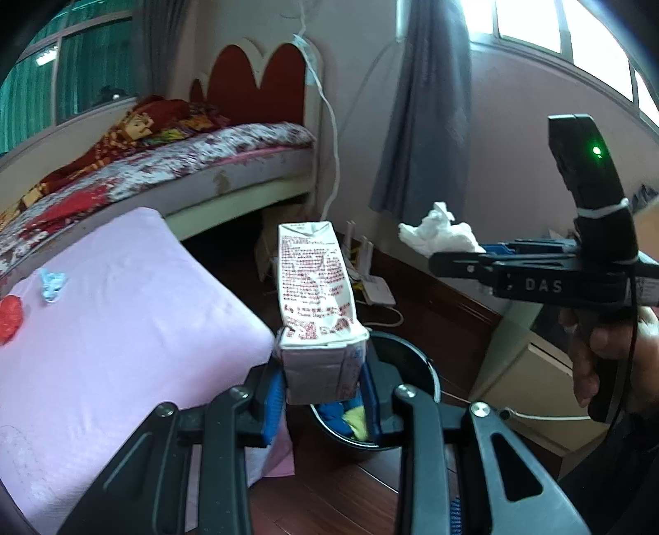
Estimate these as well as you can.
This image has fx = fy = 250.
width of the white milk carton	3 centimeters.
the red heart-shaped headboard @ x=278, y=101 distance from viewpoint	93 centimeters.
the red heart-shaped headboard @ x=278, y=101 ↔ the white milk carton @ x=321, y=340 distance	120 centimeters.
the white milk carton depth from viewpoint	9 centimeters.
